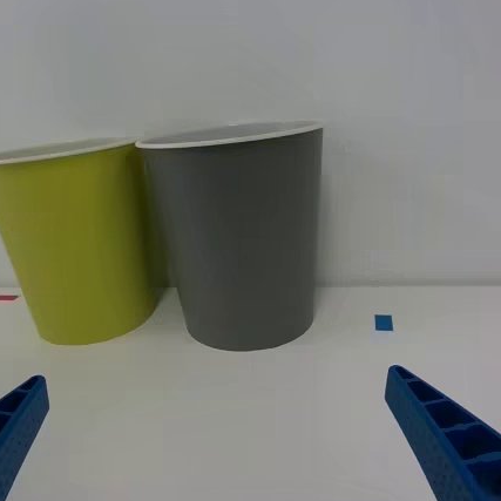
Do you know how wide the light green bin is? [centimeters] A rough figure will do. -> 17 centimetres
